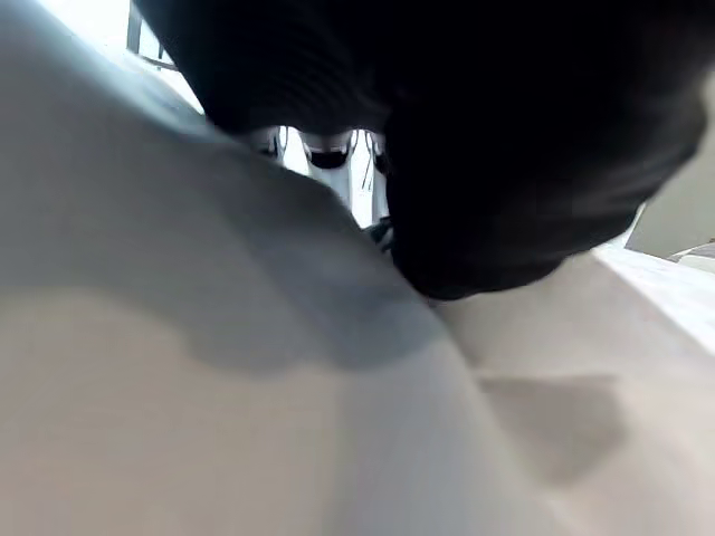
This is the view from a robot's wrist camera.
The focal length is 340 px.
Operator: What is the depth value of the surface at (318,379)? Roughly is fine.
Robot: 0.07 m or so.
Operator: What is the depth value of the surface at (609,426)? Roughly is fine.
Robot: 0.09 m or so.
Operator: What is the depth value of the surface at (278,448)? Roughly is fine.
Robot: 0.06 m or so.
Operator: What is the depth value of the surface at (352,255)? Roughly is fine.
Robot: 0.09 m or so.
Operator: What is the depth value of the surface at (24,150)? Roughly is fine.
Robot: 0.06 m or so.
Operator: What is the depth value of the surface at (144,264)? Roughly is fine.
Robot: 0.06 m or so.
